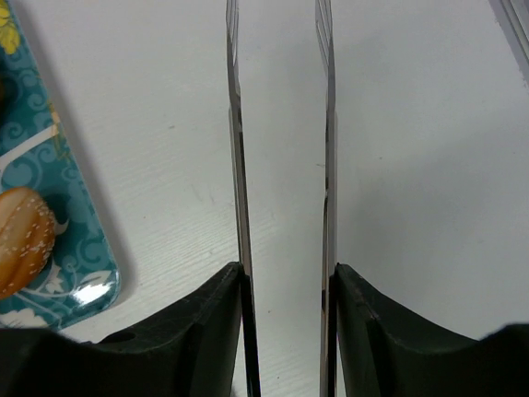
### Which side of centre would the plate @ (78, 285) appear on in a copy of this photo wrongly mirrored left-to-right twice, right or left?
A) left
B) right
A

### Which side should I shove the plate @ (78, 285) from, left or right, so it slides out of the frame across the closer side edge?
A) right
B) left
A

